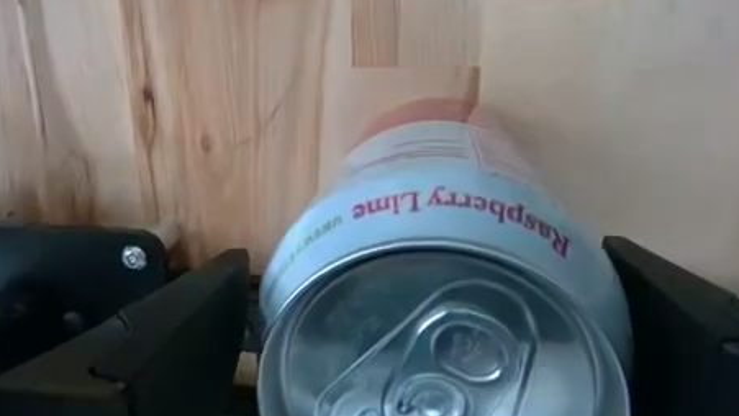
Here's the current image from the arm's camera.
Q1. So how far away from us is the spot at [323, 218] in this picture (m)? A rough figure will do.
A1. 0.09m.

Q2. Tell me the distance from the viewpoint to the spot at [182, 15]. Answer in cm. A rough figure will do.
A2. 19cm.

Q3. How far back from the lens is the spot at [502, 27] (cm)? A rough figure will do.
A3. 18cm.

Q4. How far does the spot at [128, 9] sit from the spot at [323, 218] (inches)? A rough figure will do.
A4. 6in.

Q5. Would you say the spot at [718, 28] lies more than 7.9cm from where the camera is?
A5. Yes.

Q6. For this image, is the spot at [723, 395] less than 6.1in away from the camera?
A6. Yes.

